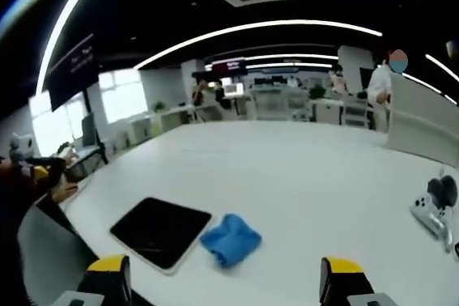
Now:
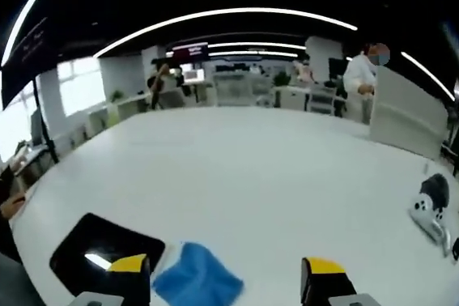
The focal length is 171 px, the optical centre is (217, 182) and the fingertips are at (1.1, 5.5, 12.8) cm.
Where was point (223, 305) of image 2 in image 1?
[247, 250]
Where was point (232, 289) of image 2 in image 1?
[254, 241]
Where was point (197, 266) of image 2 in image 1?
[231, 227]
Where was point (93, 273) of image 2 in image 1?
[152, 235]
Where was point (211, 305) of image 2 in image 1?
[238, 248]
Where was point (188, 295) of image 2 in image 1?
[223, 242]
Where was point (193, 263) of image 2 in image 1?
[229, 226]
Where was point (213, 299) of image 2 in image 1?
[240, 244]
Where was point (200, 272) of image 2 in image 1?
[232, 230]
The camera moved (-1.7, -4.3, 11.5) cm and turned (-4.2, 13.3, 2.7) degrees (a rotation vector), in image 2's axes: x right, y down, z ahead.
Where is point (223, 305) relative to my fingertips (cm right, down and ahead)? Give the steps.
Same point in image 1: (247, 250)
Lens distortion: too large to triangulate
Depth ≈ 15.2 cm
Right of the camera ≈ 0.7 cm
Down from the camera ≈ 13.5 cm
Offset = (right, down, depth) - fingertips = (0.7, 13.5, 15.2) - (1.1, 5.5, 12.8) = (-0.4, 8.0, 2.4) cm
Between the fingers? no
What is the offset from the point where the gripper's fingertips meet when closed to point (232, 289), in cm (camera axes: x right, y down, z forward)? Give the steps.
Same point in image 1: (254, 241)
Lens distortion: too large to triangulate
Depth ≈ 16.6 cm
Right of the camera ≈ 1.8 cm
Down from the camera ≈ 12.1 cm
Offset = (right, down, depth) - fingertips = (1.8, 12.1, 16.6) - (1.1, 5.5, 12.8) = (0.7, 6.6, 3.8) cm
Between the fingers? no
